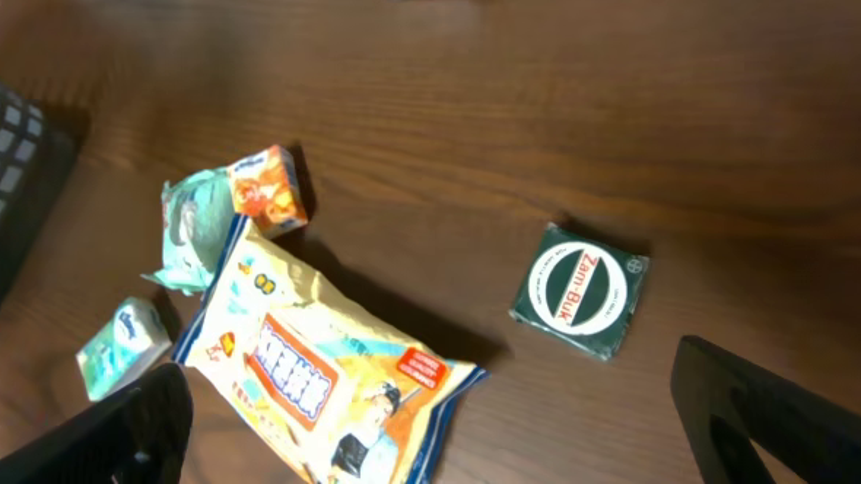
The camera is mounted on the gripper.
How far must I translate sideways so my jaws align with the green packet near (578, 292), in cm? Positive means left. -9.4
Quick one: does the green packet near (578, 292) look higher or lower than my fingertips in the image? higher
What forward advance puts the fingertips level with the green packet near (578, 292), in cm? 16.5
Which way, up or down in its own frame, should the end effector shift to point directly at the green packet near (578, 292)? down
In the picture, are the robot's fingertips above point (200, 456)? yes
